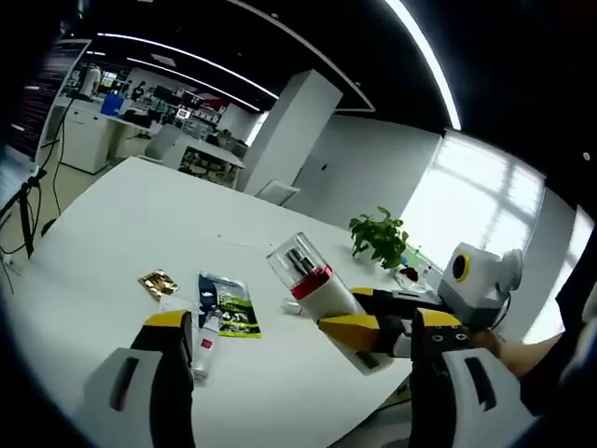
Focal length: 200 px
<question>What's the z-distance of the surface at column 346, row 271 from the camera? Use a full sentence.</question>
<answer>From the viewpoint of this photo, the surface at column 346, row 271 is 34.3 inches away.</answer>
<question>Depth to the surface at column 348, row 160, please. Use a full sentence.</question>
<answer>From the viewpoint of this photo, the surface at column 348, row 160 is 130.9 inches away.</answer>
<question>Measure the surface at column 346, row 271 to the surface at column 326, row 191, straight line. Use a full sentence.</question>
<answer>From the surface at column 346, row 271 to the surface at column 326, row 191 it is 109.5 inches.</answer>
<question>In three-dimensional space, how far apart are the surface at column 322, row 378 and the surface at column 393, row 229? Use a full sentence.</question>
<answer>The surface at column 322, row 378 and the surface at column 393, row 229 are 39.0 inches apart.</answer>
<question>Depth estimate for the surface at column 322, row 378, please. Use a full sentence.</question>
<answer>The z-distance from the camera to the surface at column 322, row 378 is 11.2 inches.</answer>
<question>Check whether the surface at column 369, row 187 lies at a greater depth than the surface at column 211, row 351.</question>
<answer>Yep</answer>
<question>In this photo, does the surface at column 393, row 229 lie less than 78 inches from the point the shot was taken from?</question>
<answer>Yep</answer>
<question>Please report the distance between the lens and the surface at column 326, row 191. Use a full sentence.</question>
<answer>From where the picture was taken, the surface at column 326, row 191 is about 138.9 inches away.</answer>
